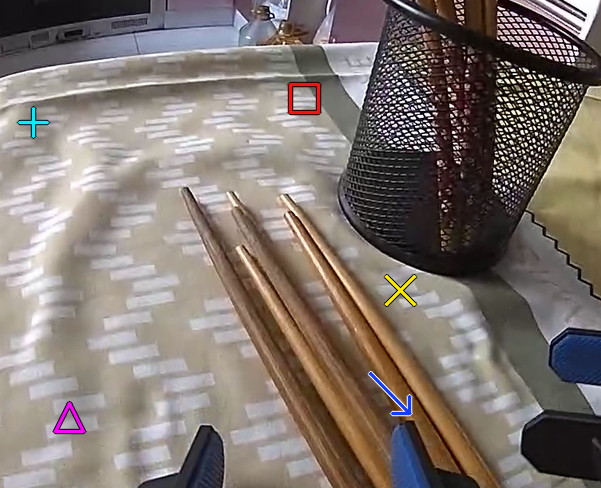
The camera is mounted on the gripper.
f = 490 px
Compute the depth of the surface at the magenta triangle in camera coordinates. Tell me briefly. I'd estimate 12.8 centimeters.
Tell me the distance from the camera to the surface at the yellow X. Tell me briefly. It's 18.4 centimeters away.
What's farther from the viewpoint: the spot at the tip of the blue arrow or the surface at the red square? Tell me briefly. the surface at the red square
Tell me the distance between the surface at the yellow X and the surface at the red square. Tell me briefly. Roughly 14.6 centimeters in a straight line.
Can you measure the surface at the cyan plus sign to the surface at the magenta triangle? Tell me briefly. approx 16.8 centimeters
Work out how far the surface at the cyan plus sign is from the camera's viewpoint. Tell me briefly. Roughly 22.6 centimeters.
